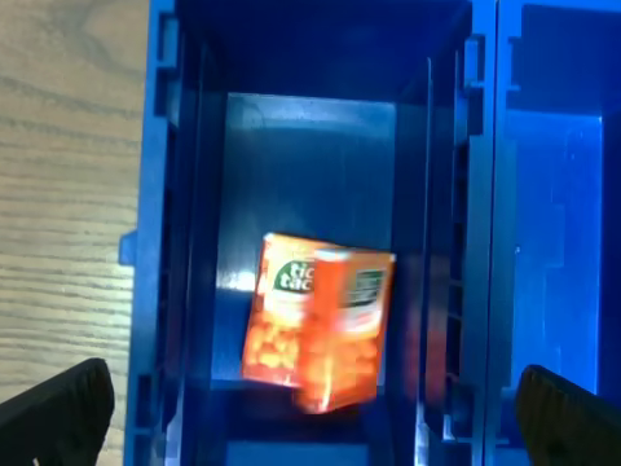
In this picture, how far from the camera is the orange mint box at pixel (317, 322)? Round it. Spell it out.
sixteen centimetres
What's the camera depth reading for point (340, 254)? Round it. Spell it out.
seventeen centimetres
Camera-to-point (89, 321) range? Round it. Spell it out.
nineteen centimetres
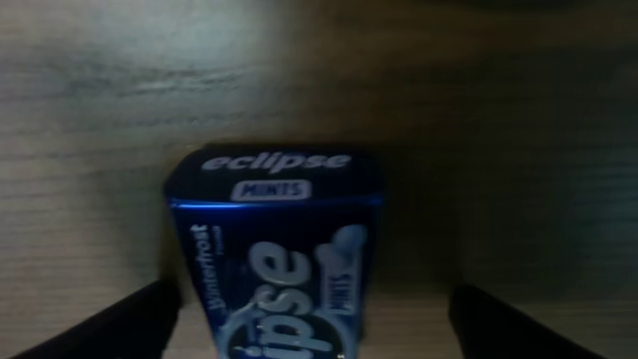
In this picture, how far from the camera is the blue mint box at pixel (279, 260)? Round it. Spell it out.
six centimetres
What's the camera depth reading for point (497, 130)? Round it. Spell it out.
seven centimetres
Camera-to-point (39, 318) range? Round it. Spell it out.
ten centimetres
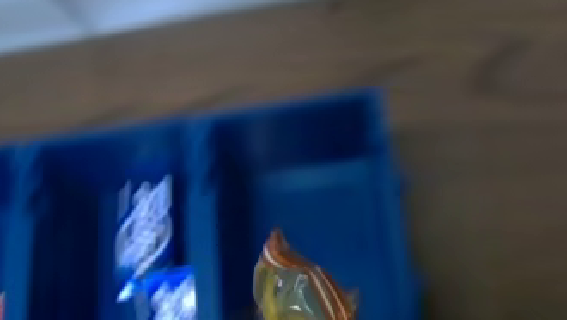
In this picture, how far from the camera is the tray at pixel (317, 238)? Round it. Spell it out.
thirty-five centimetres
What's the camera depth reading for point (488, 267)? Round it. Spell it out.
thirty-three centimetres
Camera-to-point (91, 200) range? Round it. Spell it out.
thirty-six centimetres
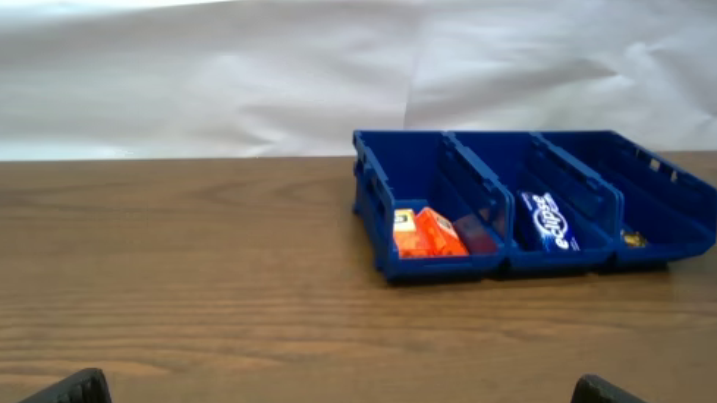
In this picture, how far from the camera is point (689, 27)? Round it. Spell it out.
sixty-four centimetres
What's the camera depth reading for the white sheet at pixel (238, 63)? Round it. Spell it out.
fifty-four centimetres
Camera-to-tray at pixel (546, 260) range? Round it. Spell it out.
forty-one centimetres
